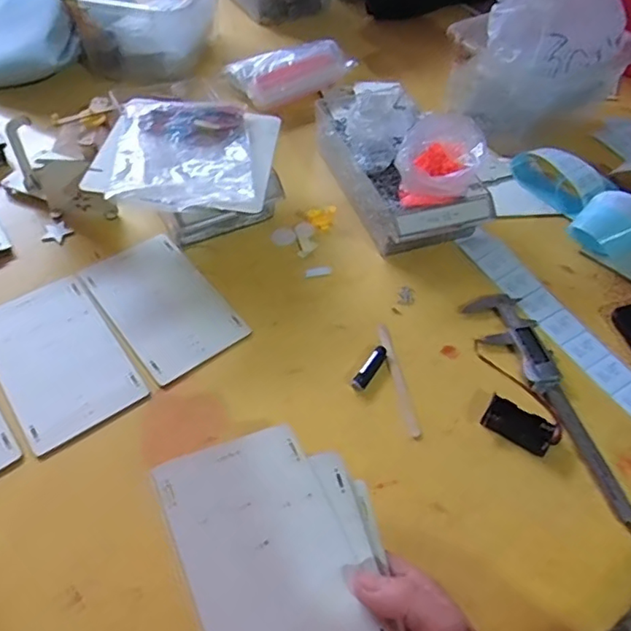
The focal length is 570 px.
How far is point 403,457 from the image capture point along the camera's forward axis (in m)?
0.494

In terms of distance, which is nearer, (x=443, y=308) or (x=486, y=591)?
(x=486, y=591)

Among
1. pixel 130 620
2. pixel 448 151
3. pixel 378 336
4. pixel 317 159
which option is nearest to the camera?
pixel 130 620

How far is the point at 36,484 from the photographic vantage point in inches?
18.24

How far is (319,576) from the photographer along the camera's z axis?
36.1cm

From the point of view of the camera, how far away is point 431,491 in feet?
1.575

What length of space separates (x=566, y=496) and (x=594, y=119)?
1.957ft

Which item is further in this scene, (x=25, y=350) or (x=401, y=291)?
(x=401, y=291)

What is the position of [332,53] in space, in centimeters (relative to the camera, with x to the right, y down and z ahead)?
(2.6, -39.6, 84.0)

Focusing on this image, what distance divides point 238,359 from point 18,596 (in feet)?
0.783

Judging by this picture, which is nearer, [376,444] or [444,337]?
[376,444]

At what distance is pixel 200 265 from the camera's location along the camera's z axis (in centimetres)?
61.2

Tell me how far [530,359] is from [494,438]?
9.1cm

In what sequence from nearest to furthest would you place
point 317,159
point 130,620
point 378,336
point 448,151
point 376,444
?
point 130,620 → point 376,444 → point 378,336 → point 448,151 → point 317,159

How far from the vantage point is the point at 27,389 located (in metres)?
0.511

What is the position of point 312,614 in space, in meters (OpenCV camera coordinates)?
(-0.001, 0.171, 0.345)

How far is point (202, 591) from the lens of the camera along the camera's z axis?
0.334 meters

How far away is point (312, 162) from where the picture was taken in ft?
2.440

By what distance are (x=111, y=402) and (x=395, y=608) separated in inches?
11.53

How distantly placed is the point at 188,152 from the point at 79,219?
0.497 feet

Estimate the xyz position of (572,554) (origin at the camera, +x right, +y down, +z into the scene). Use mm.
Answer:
(198, 183, 456)

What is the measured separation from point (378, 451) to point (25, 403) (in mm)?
305

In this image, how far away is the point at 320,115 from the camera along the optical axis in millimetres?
709
